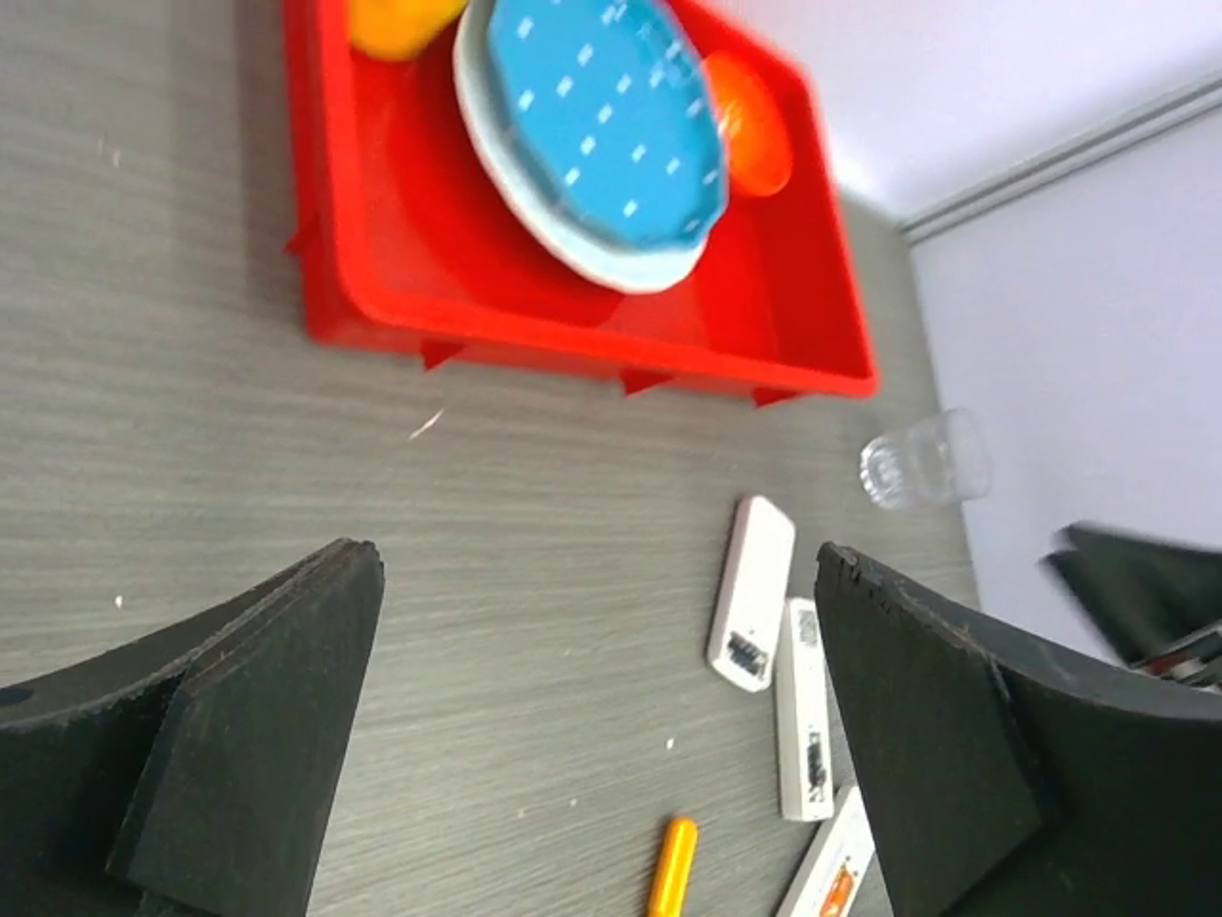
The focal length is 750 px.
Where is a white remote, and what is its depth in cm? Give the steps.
Position in the image: (745, 635)
Edge pixels: (736, 684), (767, 502)
Span in the image = sqrt((767 - 736)**2 + (684 - 502)**2) = 185 px
True span ~ 13.4 cm
Distance from the camera = focal length * true span / span in the image = 750 * 13.4 / 185 = 54.3 cm
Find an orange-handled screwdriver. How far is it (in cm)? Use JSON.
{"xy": [676, 858], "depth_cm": 42.1}
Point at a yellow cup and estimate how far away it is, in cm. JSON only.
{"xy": [388, 29], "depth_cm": 39.0}
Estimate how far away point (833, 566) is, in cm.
13.6
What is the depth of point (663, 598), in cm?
47.8
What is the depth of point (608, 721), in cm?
42.5
